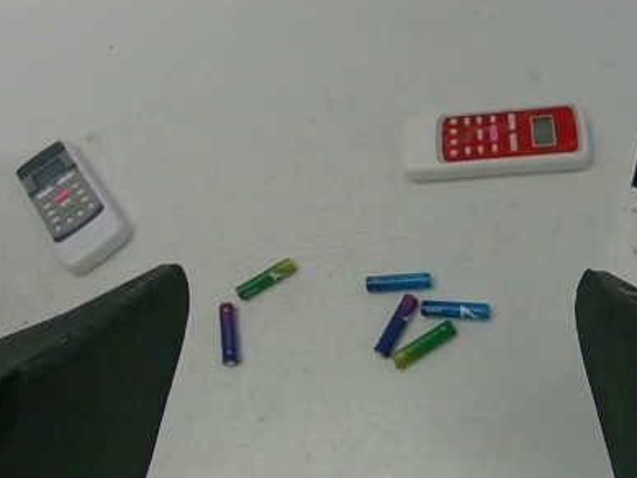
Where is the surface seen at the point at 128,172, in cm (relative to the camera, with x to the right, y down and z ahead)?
(-15.7, -5.6, 55.4)

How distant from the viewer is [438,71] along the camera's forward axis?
0.516 meters

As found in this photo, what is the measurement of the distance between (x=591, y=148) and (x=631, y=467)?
1.221 feet

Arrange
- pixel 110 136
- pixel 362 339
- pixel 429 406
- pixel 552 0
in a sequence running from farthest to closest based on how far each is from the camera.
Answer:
pixel 110 136 → pixel 552 0 → pixel 362 339 → pixel 429 406

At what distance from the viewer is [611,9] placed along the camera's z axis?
49.7 cm

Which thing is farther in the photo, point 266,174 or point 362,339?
point 266,174

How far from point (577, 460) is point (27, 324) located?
395mm

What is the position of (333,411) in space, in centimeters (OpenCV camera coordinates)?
(1.0, 10.7, 40.7)

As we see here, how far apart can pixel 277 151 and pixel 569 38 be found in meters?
0.253

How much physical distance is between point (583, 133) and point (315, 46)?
0.252 metres

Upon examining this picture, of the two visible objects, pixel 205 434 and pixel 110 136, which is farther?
pixel 110 136

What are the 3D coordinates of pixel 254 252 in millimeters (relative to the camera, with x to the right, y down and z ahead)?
(-45, 10, 480)

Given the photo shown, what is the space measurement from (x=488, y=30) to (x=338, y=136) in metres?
0.158

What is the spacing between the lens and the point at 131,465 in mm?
124

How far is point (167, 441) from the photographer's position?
430 millimetres

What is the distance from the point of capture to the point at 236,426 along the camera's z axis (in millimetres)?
421

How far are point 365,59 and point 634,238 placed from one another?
10.77 inches

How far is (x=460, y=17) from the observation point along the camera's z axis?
53.7 centimetres

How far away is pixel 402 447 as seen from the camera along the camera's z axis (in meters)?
0.384

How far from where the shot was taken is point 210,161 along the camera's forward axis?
1.755 feet

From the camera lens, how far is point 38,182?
55.4 cm

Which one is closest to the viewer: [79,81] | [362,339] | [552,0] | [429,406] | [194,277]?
[429,406]

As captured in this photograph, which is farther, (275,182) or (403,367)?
(275,182)
